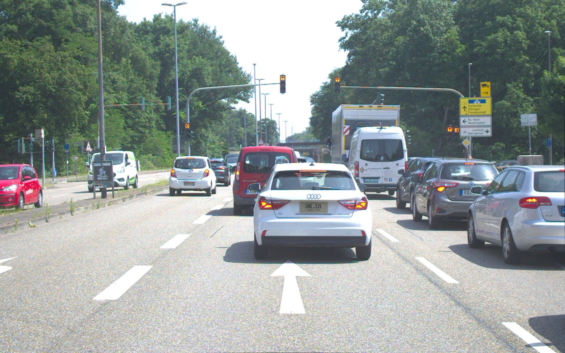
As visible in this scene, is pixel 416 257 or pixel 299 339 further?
pixel 416 257

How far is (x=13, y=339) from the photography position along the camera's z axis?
828 cm

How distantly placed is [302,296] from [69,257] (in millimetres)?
4974

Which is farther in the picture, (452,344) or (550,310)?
(550,310)

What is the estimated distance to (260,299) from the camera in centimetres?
1075

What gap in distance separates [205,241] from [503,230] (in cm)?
527

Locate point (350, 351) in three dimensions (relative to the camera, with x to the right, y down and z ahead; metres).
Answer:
(0.54, 1.37, 7.82)

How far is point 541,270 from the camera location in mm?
13717

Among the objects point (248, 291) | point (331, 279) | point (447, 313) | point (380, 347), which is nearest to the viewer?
point (380, 347)

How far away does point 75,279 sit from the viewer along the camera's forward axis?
12.2 meters

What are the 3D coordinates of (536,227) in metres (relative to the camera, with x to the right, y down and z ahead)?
(3.46, 0.73, 13.65)

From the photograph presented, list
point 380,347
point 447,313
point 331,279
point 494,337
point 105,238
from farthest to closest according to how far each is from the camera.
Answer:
point 105,238 > point 331,279 > point 447,313 > point 494,337 > point 380,347

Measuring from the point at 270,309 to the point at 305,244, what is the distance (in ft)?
13.4

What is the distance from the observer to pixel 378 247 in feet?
54.9

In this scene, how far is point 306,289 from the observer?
37.3 ft

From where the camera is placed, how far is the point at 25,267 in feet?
44.2

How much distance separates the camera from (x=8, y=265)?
45.0ft

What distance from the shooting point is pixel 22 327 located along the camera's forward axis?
8.80 m

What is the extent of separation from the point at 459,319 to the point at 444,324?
1.15 ft

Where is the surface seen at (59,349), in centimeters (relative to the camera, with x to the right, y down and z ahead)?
(-172, 137, 784)

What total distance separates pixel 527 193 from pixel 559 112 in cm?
5057

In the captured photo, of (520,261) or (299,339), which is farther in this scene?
(520,261)

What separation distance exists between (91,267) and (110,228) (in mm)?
7007
